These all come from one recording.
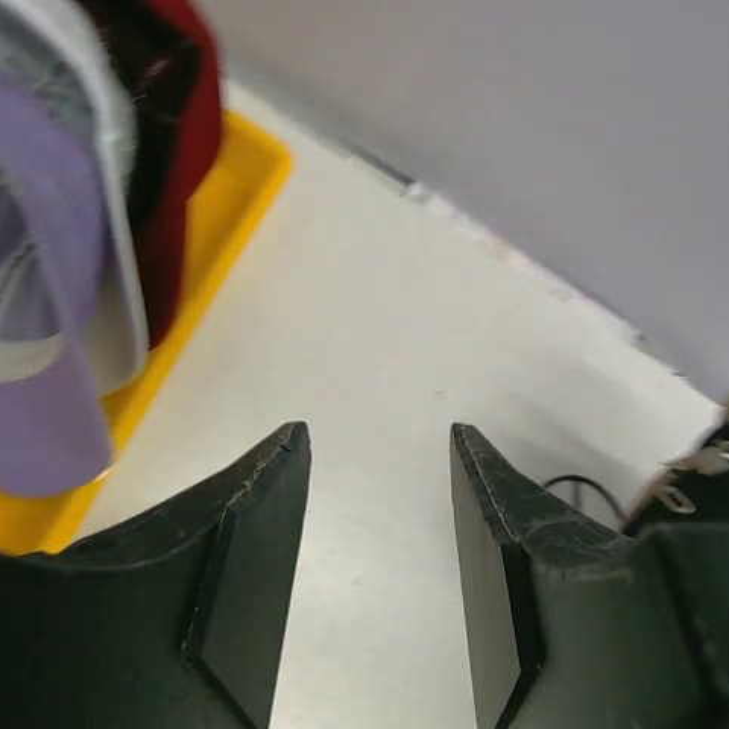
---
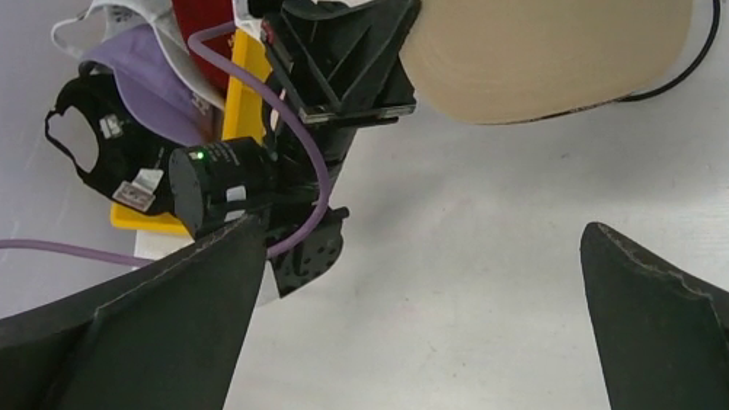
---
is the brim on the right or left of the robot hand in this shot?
right
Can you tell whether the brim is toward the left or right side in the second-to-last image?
left
